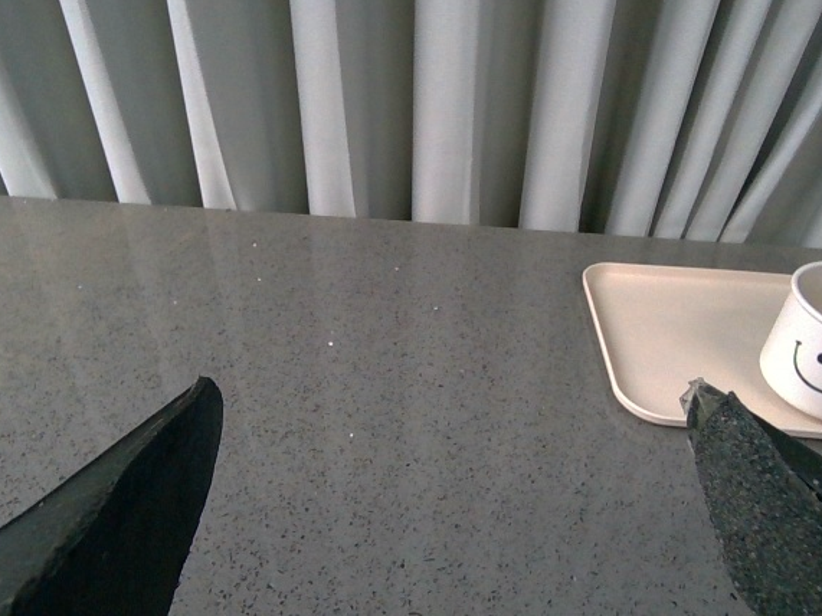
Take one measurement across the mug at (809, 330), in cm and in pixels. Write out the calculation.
Physical span ≈ 11.0 cm
Opposite edges: (809, 264), (809, 413)
Span in the image = 413 - 264 = 149 px
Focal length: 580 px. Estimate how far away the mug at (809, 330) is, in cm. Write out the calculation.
Distance from the camera = focal length × physical span / span in the image = 580 × 11.0 / 149 = 42.8 cm
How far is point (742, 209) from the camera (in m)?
0.65
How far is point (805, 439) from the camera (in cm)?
40.5
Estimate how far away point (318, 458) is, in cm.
38.5
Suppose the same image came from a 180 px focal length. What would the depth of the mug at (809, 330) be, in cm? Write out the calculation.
Distance from the camera = focal length × physical span / span in the image = 180 × 11.0 / 149 = 13.3 cm
